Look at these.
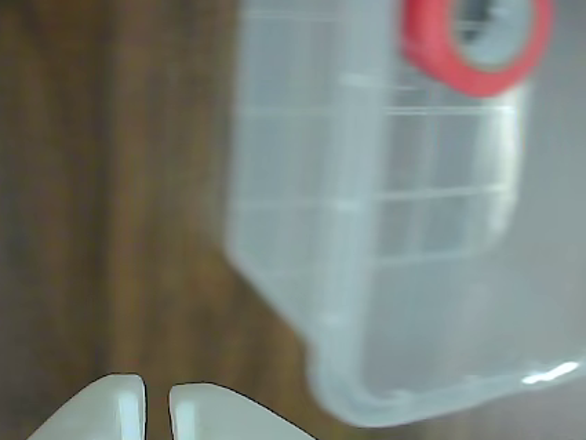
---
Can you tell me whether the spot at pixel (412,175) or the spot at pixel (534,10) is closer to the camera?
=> That's the spot at pixel (534,10).
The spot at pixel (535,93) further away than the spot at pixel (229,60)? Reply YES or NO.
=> YES
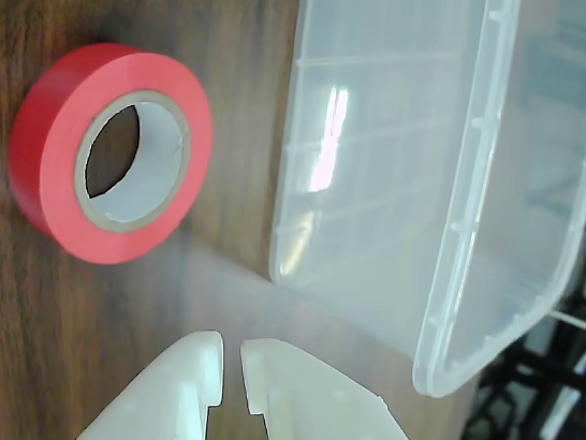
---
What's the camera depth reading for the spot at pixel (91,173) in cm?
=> Estimated at 16.6 centimeters.
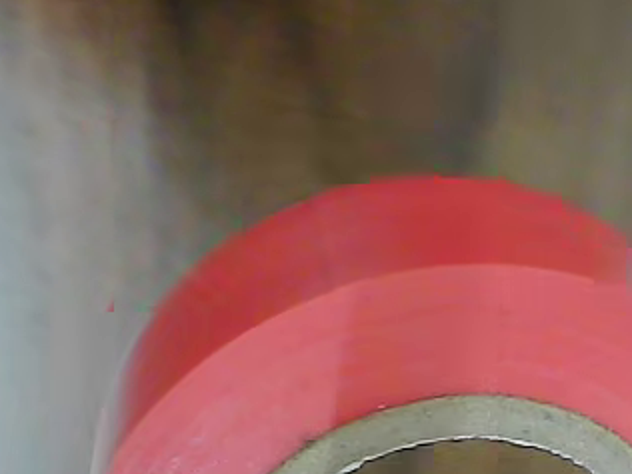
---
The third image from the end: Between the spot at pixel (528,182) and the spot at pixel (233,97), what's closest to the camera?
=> The spot at pixel (233,97) is closer.
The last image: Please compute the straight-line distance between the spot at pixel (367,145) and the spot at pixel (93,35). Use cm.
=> About 6.4 centimeters, straight-line.
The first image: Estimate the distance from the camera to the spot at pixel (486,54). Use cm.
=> It's about 24.5 centimeters away.
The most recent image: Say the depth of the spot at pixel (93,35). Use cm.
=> About 17.8 centimeters from the camera.
